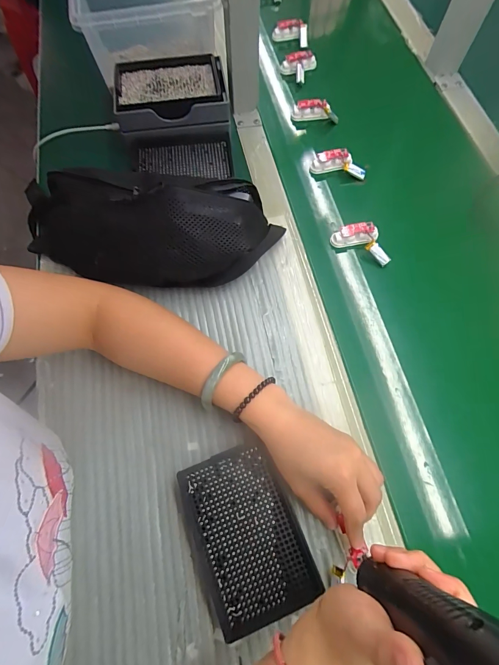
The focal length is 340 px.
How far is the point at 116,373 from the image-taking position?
0.382m

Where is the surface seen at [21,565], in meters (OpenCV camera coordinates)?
(-0.144, 0.147, 0.217)

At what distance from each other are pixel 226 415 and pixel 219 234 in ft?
0.645

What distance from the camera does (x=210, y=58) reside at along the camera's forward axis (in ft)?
1.611

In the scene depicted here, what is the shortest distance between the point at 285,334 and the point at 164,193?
0.202m

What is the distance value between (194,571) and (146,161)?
0.498 metres

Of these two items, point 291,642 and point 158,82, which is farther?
point 158,82

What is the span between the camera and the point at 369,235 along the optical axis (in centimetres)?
44.4

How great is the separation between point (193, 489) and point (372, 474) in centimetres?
16.4

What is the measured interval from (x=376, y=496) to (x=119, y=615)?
0.825ft

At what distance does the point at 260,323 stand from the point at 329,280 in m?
0.739

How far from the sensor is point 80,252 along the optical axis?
1.349ft

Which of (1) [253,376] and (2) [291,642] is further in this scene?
(1) [253,376]

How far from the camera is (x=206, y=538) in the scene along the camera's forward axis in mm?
310

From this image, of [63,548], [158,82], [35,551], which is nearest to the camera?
[35,551]

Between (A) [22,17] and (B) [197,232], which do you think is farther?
(A) [22,17]

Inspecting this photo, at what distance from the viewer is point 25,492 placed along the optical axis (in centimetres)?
23.2

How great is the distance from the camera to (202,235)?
37.4cm

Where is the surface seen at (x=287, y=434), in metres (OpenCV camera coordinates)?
(0.034, 0.090, 0.303)

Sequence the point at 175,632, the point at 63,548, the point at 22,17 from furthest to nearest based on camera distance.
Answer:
the point at 22,17, the point at 175,632, the point at 63,548

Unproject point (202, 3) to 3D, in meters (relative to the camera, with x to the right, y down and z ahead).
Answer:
(-0.061, -0.426, 0.444)

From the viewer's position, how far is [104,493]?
0.338m

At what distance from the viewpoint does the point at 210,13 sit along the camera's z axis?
0.466m
